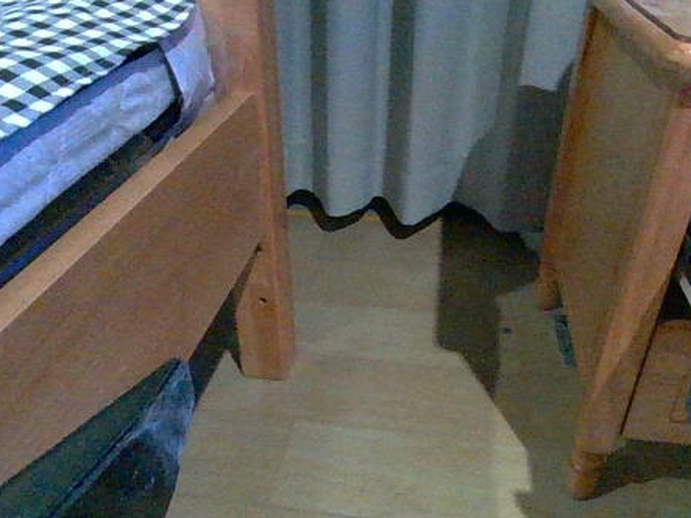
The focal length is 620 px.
* **depth reading for the surface at (x=370, y=292) (inches):** 40
* **larger camera distance the surface at (x=669, y=230) or the surface at (x=46, y=77):** surface at (x=669, y=230)
* **straight-line distance the surface at (x=216, y=475) to the checked cover at (x=10, y=46) (inches):** 20
* **the checked cover at (x=10, y=46) z distance from camera (inches):** 15
* **Distance (the surface at (x=46, y=77), the surface at (x=25, y=245)) (inches):** 4
